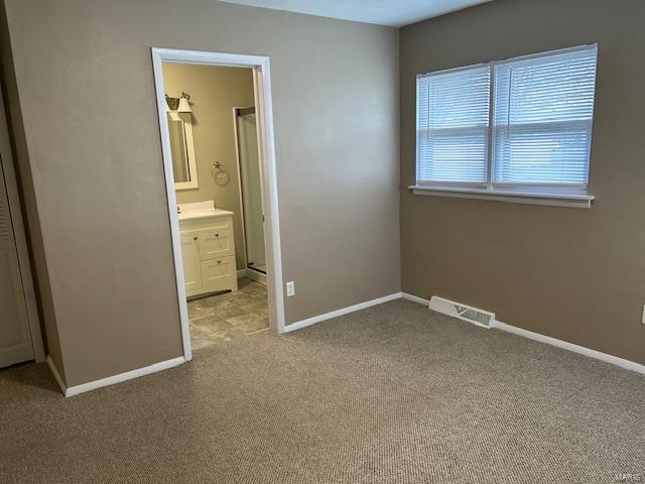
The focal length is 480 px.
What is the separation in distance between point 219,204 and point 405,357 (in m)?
2.74

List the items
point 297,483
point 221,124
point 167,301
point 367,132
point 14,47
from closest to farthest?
point 297,483 → point 14,47 → point 167,301 → point 367,132 → point 221,124

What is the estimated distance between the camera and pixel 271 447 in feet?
7.61

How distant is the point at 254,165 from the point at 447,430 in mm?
3555

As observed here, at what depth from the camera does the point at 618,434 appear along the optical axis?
232 centimetres

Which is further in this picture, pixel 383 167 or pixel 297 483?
pixel 383 167

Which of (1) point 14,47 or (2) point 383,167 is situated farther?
(2) point 383,167

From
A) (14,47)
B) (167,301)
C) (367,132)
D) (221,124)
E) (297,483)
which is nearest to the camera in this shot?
(297,483)

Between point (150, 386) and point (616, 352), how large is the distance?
2904mm

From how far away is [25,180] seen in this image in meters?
2.84

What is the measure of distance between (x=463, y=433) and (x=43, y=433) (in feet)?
7.08

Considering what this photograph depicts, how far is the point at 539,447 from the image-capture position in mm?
2248

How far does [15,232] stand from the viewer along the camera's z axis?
315 cm

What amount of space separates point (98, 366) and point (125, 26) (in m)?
2.01

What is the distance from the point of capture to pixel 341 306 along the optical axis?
13.3 feet

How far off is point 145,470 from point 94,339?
3.32 feet

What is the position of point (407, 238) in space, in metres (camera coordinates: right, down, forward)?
(0.76, -0.03, 4.28)

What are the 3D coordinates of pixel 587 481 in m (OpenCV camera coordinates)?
(1.11, 1.00, 2.01)

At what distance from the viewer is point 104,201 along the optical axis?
2.80 m

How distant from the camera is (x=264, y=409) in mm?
2648

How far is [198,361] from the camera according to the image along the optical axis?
327 centimetres

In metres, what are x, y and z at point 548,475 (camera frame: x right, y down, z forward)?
(0.97, 1.00, 2.06)

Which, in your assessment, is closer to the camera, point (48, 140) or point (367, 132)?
point (48, 140)
